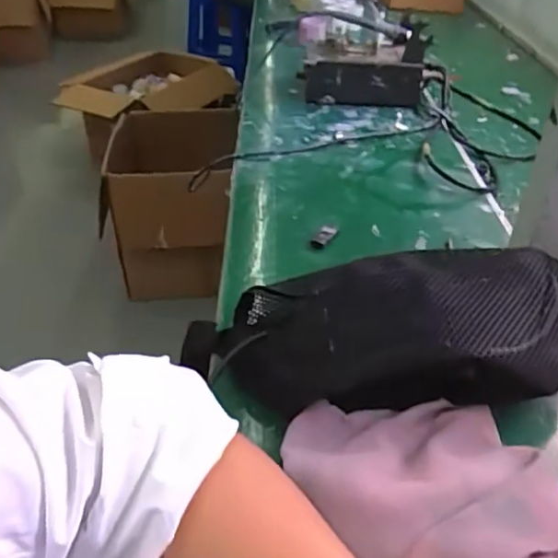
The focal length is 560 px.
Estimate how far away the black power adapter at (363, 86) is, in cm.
86.1
